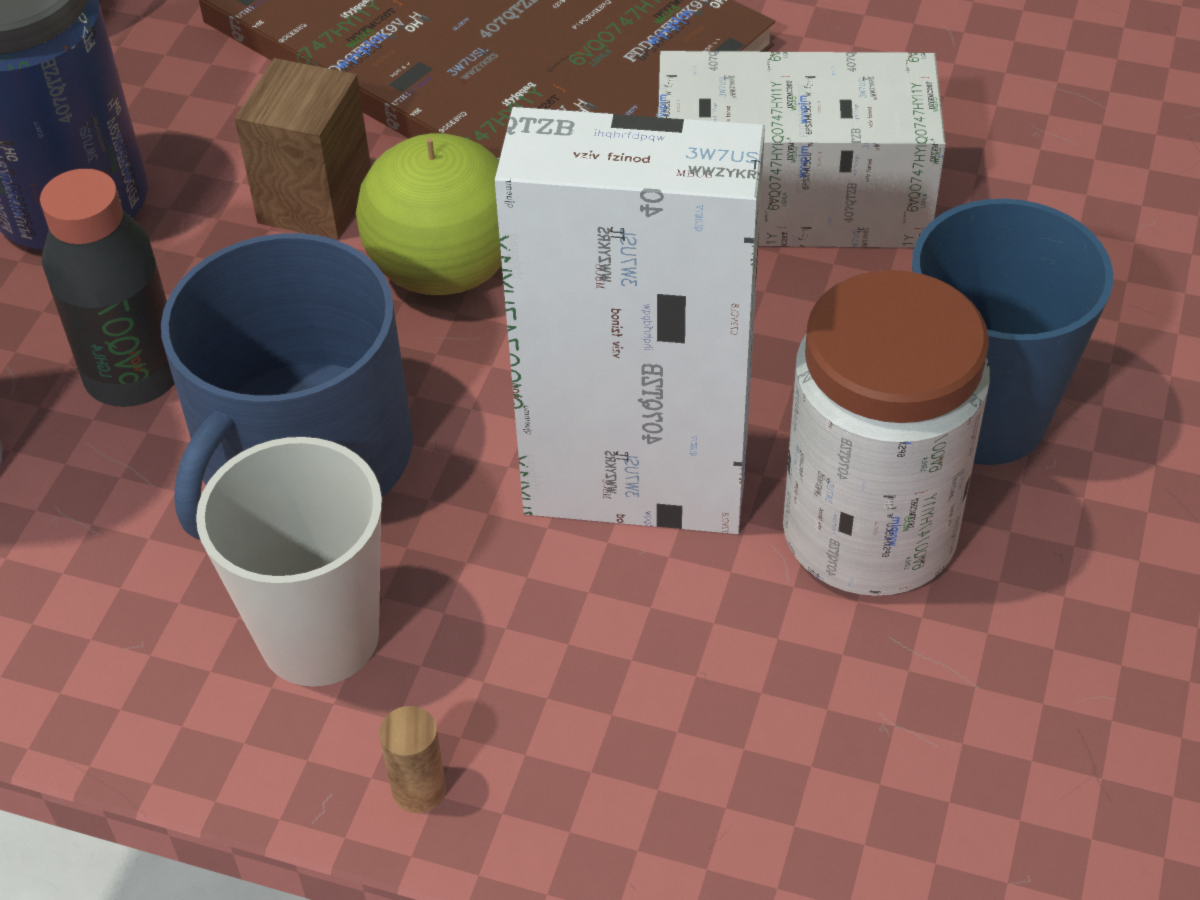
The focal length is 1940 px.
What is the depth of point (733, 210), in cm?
65.0
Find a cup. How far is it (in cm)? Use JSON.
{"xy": [1021, 293], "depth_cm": 80.7}
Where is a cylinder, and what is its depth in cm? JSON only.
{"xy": [413, 759], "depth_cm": 68.1}
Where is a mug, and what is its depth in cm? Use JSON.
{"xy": [285, 344], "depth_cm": 83.7}
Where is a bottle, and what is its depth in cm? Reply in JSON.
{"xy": [105, 289], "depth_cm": 78.6}
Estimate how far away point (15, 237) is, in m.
0.895
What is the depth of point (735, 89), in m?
0.866
